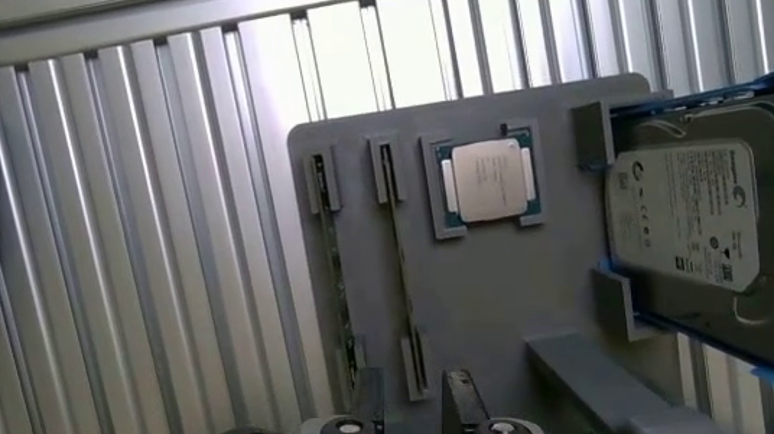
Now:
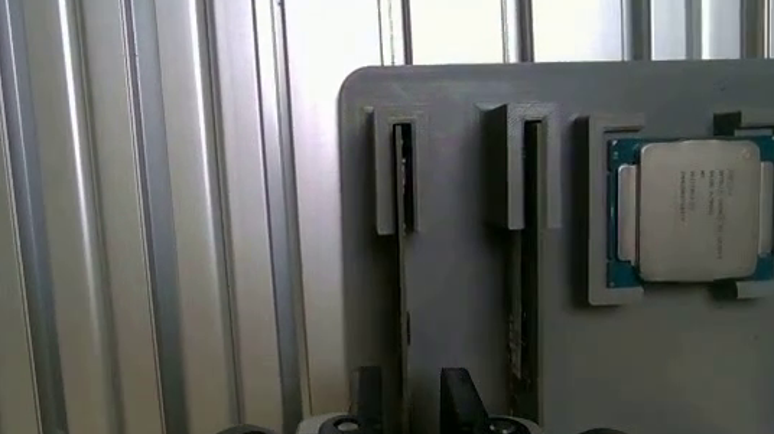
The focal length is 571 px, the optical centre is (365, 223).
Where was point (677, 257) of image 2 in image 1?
[480, 206]
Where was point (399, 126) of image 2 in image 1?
[314, 156]
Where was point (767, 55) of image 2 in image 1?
[531, 84]
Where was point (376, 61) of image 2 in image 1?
[305, 120]
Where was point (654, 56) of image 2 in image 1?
[465, 94]
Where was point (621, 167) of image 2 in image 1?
[443, 162]
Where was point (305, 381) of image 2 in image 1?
[291, 303]
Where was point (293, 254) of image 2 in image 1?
[275, 233]
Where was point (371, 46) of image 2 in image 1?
[303, 112]
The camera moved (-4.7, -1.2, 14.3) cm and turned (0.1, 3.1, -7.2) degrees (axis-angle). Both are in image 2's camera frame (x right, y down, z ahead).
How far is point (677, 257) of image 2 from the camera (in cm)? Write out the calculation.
Same point in image 1: (480, 206)
Lens distortion: small
Corrected for the turn = (480, 206) rotated by (-0.1, -3.1, 7.2) degrees = (449, 220)
Disparity in x = 449 - 677 = -228 px
Pixels from centre = 449 - 365 = 84 px
Depth = (focal length * move right - pixels from centre * move ahead) / disparity = (571 * (-4.7) - 84 * 14.3) / (-228) = (-2683.7 - 1201.2) / (-228) = -3884.9 / (-228) = 17.0 cm
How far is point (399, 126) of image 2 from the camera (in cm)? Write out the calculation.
Same point in image 1: (314, 156)
Lens distortion: small
Corrected for the turn = (314, 156) rotated by (-0.1, -3.1, 7.2) degrees = (292, 149)
Disparity in x = 292 - 399 = -107 px
Pixels from centre = 292 - 365 = -73 px
Depth = (focal length * move right - pixels from centre * move ahead) / disparity = (571 * (-4.7) - (-73) * 14.3) / (-107) = (-2683.7 - (-1043.9)) / (-107) = -1639.8 / (-107) = 15.3 cm
